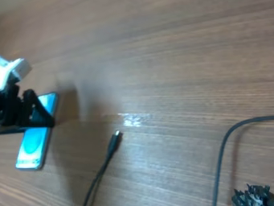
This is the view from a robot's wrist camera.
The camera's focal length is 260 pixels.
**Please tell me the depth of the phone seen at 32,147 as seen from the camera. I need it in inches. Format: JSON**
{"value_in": 17.8}

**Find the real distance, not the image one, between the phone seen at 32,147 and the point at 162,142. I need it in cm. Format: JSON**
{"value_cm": 25.1}

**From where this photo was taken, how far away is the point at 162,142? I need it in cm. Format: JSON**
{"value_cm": 33.0}

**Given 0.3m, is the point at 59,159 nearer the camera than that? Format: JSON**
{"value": false}

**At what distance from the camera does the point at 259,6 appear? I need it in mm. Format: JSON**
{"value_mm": 335}

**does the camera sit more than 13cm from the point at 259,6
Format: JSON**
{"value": true}

